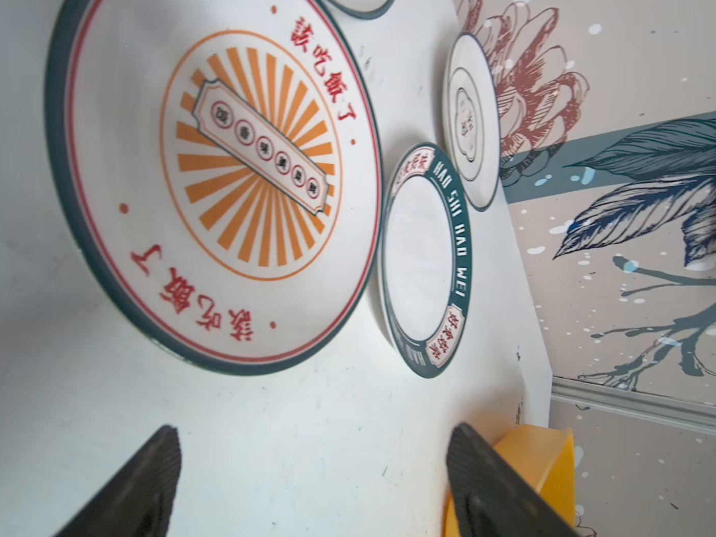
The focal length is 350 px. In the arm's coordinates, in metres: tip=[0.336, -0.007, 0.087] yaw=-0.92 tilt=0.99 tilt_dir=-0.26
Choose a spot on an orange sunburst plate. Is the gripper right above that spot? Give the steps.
Orange sunburst plate: at (217, 155)
Going straight down, the gripper lands at: (177, 386)
Offset right in the image: about 0.011 m
Offset up in the image: about 0.091 m
Image right, in the arm's axes = (cos(yaw), sin(yaw)) = (cos(-0.92), sin(-0.92)) = (0.606, -0.796)
Image up, in the arm's axes = (-sin(yaw), cos(yaw)) = (0.796, 0.606)
Move = offset right * image right + offset up * image up = 0.011 * (0.606, -0.796) + 0.091 * (0.796, 0.606) = (0.079, 0.046) m
Goal = tip + move = (0.336, -0.007) + (0.079, 0.046) = (0.415, 0.039) m
Distance to move = sqrt(0.079^2 + 0.046^2) = 0.091 m
Lined up (within 0.02 m)? 0.091 >= 0.02, so no
